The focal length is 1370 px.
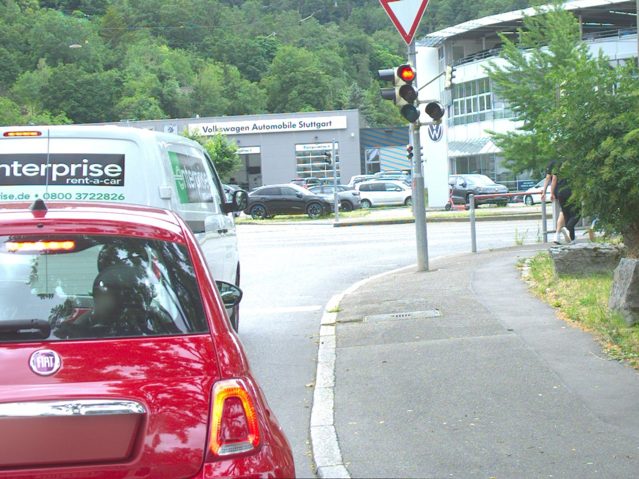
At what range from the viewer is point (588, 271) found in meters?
15.5

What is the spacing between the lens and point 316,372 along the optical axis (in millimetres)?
11236

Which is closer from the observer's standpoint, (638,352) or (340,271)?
(638,352)

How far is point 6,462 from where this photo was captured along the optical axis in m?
4.04

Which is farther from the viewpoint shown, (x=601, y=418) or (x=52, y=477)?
(x=601, y=418)

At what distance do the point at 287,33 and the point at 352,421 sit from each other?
31.0 m

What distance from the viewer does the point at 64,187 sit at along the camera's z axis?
9.12 metres

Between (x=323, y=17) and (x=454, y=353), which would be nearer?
(x=454, y=353)

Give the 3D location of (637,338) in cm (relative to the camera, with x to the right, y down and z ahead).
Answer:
(249, 77, 1071)

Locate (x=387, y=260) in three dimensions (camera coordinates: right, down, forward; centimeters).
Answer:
(117, 35, 2355)

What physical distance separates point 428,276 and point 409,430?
11094 mm

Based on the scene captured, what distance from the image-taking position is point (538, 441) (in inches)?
300

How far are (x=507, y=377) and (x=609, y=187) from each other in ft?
29.1

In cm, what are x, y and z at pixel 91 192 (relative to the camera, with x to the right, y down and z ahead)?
(-152, -31, 912)

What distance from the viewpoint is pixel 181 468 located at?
4143 mm

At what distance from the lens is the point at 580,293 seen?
573 inches

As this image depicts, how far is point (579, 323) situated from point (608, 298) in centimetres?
135

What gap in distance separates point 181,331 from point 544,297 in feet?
35.2

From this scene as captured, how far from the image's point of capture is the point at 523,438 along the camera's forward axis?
25.3 ft

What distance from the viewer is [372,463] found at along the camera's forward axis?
7.33m

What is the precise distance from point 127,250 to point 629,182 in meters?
14.1

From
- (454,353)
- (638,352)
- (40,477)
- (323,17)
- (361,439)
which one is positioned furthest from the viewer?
(323,17)

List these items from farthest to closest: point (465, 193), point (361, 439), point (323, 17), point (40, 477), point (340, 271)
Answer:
point (465, 193)
point (323, 17)
point (340, 271)
point (361, 439)
point (40, 477)
